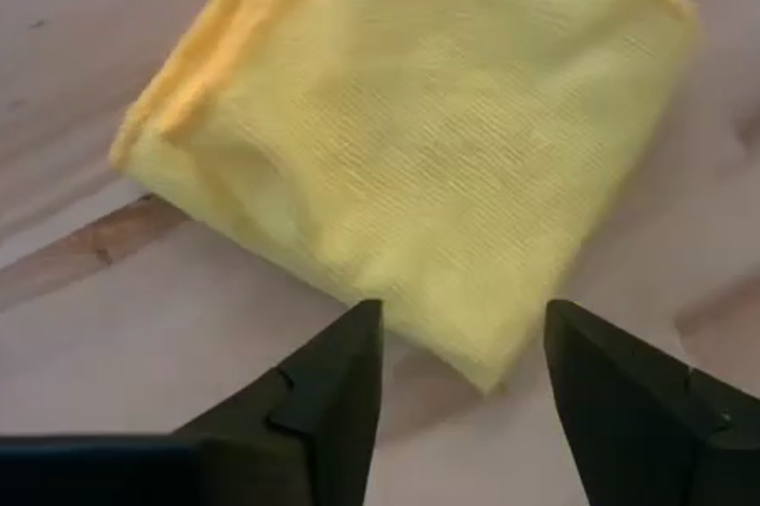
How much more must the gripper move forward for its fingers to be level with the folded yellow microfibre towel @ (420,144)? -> 7.2 cm
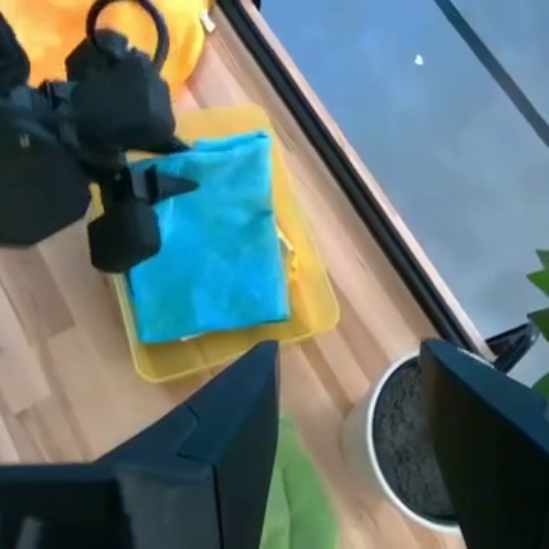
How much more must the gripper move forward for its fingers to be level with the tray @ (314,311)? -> 38.1 cm
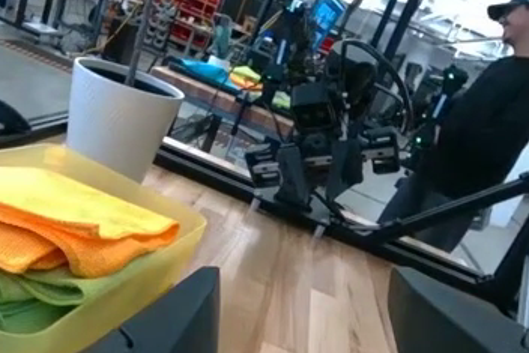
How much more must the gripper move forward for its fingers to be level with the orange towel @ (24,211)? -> 17.2 cm
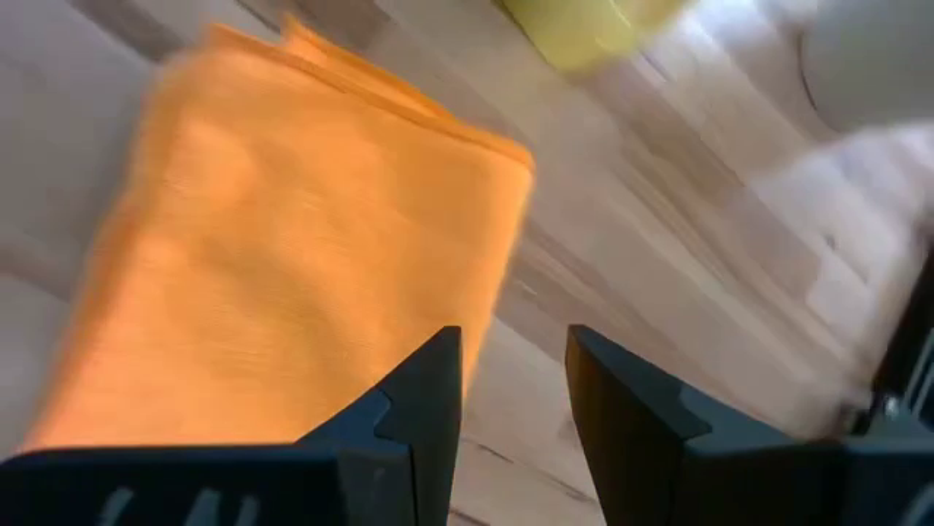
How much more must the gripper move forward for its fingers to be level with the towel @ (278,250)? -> 9.3 cm
